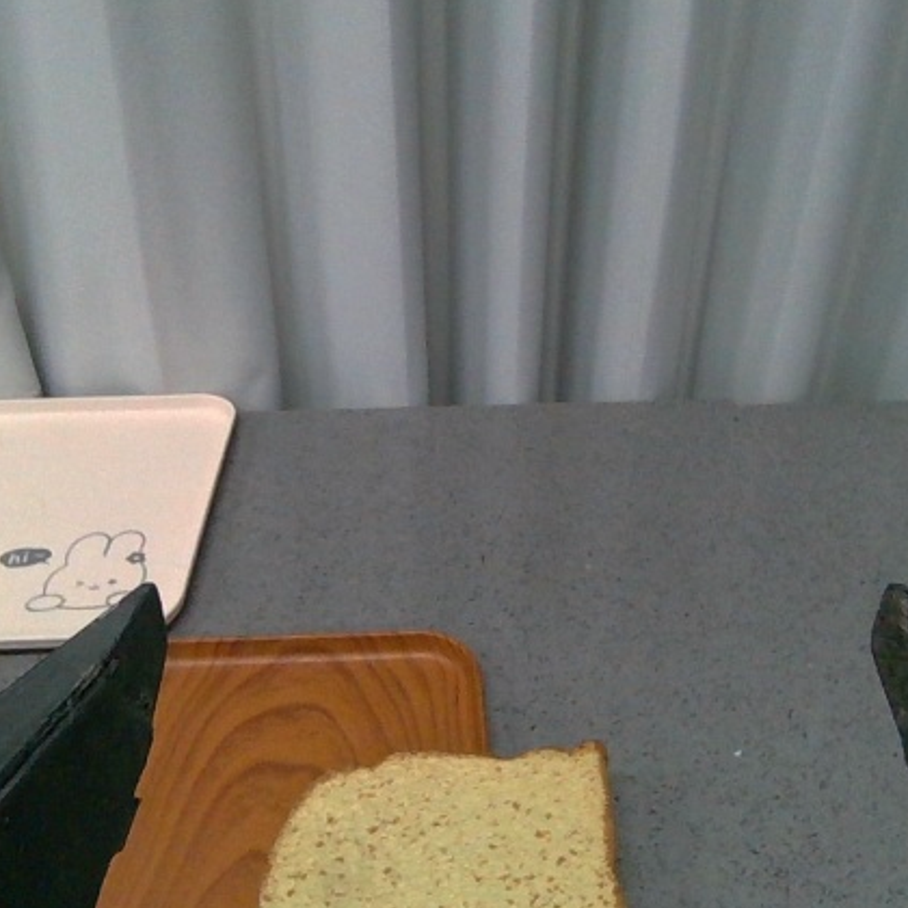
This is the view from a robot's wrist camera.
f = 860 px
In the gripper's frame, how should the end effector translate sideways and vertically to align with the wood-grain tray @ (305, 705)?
7.4 cm left; 28.6 cm down

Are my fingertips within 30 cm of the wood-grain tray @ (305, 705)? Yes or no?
No

